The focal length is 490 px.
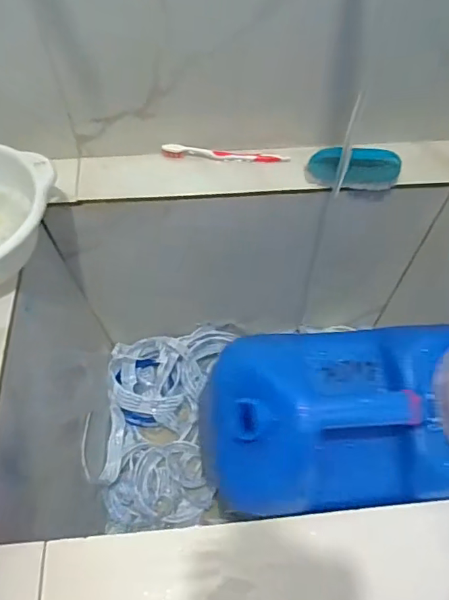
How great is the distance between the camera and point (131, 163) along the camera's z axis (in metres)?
0.71

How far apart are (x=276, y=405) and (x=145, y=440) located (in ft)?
1.70

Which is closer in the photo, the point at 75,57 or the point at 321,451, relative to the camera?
the point at 321,451

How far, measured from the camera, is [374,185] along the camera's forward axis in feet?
2.19

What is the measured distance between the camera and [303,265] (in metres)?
0.89

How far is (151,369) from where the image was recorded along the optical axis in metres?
0.95

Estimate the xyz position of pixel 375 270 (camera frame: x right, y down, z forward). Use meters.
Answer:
(0.267, -0.053, 0.867)

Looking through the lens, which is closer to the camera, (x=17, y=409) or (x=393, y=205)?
(x=17, y=409)

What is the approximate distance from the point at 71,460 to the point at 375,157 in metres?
0.66

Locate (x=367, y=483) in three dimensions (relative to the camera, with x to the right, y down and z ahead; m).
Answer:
(0.130, 0.167, 0.450)

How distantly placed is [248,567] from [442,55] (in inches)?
25.42

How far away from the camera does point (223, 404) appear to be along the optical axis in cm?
45.5

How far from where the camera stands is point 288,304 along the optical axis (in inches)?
36.55

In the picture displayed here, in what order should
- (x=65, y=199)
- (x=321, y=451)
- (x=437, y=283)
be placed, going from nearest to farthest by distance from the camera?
(x=321, y=451) < (x=65, y=199) < (x=437, y=283)

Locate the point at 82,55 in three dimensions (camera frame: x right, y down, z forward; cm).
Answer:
(-17.3, -29.6, 59.0)

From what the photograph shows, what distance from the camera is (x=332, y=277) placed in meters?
0.89

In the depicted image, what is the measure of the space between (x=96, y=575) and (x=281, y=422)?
21.3 cm

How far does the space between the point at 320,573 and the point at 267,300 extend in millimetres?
536

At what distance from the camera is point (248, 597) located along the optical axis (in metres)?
0.44

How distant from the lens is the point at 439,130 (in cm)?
69.0

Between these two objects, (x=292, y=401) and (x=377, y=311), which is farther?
(x=377, y=311)

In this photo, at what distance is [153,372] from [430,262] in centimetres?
53.1

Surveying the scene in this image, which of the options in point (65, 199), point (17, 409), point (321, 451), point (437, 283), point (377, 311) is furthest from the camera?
point (377, 311)
